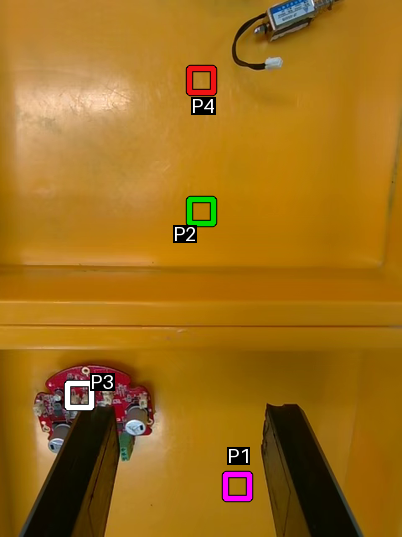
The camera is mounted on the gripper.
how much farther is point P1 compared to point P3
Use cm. Approximately 4.0 centimeters.
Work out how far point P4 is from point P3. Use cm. Approximately 24.8 centimeters.
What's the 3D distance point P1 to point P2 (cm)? Approximately 24.7 centimeters.
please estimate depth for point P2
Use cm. Approximately 24.2 centimeters.
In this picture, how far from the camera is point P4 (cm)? Approximately 22.3 centimeters.
